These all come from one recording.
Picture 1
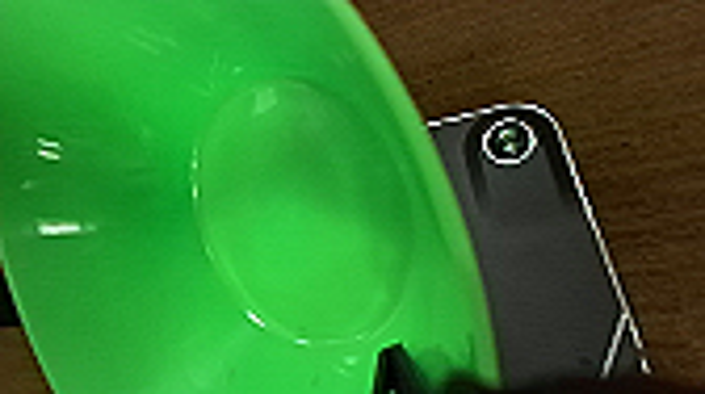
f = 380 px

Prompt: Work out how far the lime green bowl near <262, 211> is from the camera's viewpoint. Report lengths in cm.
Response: 17.1 cm.

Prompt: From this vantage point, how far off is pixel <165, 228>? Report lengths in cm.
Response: 18.0 cm.

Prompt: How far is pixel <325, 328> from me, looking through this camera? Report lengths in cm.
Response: 16.8 cm.

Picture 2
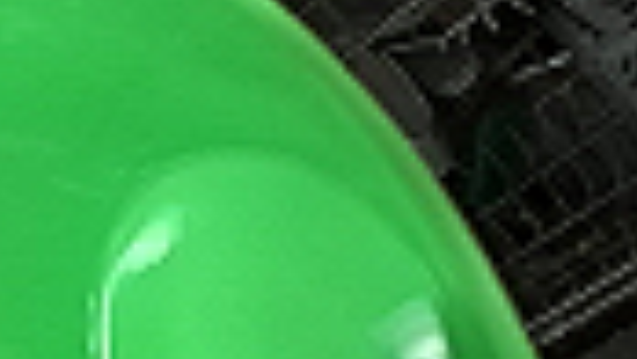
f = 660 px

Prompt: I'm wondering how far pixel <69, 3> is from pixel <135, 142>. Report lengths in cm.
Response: 3.5 cm.

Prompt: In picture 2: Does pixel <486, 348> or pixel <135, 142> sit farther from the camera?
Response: Pixel <135, 142>.

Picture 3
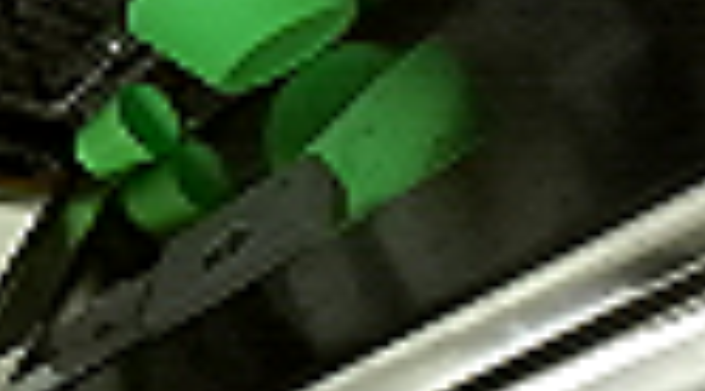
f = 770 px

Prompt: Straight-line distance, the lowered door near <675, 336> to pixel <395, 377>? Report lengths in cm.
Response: 6.7 cm.

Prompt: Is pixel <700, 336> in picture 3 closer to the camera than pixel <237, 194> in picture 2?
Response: No.

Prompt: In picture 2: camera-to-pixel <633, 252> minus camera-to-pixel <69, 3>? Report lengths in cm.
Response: 42.4 cm.

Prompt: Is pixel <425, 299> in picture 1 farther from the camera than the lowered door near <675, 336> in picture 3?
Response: No.

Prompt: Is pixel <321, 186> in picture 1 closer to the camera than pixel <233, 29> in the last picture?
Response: Yes.

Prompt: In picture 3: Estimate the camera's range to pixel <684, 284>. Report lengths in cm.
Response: 17.3 cm.

